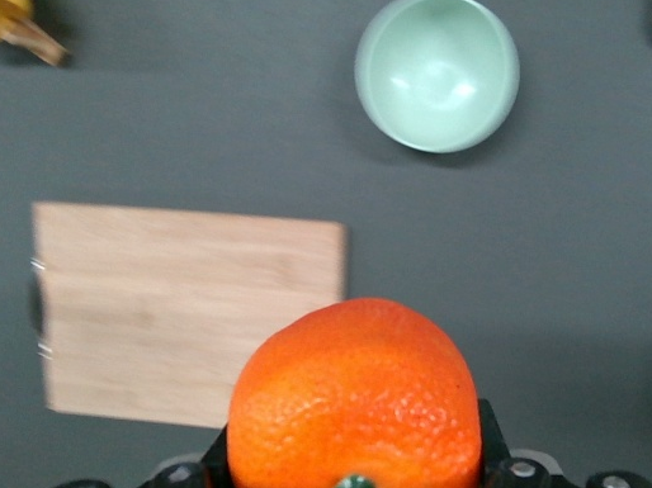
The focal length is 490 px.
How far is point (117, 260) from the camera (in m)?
0.525
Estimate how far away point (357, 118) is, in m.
0.496
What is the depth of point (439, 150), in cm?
44.6
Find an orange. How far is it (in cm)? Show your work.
Location: (355, 426)
Edges: (228, 427), (478, 427)
Apparent span = 478 − 228 = 250 px
Actual span ≈ 6.1 cm
Distance from the camera = focal length × actual span ÷ apparent span = 490 × 6.1 ÷ 250 = 12.0 cm
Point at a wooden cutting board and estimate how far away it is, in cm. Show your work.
Location: (163, 299)
Edges: (177, 423), (191, 212)
Apparent span = √((191 − 177)² + (423 − 212)²) = 211 px
Actual span ≈ 24.1 cm
Distance from the camera = focal length × actual span ÷ apparent span = 490 × 24.1 ÷ 211 = 56.0 cm
